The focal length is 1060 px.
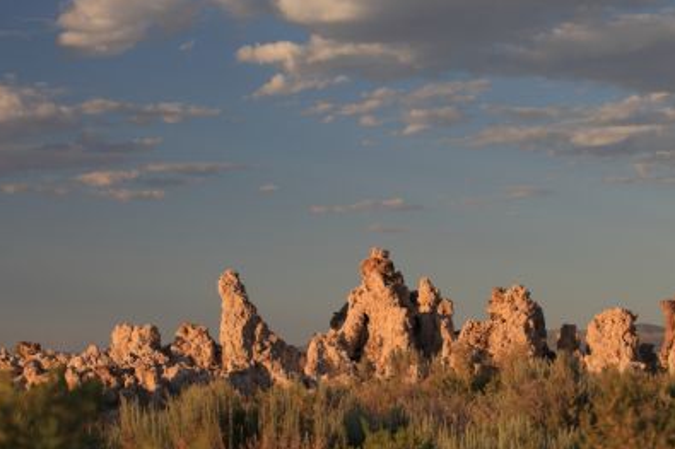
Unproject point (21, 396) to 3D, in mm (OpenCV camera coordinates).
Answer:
(-1795, 982, 6062)

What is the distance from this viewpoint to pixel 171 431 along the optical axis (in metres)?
10.7

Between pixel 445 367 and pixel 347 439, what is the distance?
805cm

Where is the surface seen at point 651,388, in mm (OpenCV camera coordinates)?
(3774, 1970, 12536)

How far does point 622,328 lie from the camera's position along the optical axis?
22.7m

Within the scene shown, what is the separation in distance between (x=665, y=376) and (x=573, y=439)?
5.08 meters

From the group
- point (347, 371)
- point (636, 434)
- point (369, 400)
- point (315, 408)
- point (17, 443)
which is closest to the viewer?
point (17, 443)

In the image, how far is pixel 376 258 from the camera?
932 inches

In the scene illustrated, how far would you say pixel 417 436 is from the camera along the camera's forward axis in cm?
871

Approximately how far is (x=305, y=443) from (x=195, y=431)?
1084 millimetres

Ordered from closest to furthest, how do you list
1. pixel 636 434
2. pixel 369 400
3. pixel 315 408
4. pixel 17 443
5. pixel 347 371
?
pixel 17 443, pixel 636 434, pixel 315 408, pixel 369 400, pixel 347 371

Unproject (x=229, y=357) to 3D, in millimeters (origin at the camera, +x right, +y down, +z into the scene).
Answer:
(-2160, 2681, 21293)

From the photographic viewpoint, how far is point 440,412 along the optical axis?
14.5 metres

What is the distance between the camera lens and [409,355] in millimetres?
21427

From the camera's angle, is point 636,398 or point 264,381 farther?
point 264,381

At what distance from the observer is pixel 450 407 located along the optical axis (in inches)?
585

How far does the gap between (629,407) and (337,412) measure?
15.8 ft

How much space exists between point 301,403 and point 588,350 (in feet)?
47.5

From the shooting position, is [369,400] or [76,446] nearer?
[76,446]

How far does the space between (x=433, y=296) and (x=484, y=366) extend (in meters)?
4.81

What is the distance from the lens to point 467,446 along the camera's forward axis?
1085 centimetres

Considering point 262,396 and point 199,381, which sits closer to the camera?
point 262,396

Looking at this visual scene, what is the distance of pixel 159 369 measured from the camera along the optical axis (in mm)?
16028
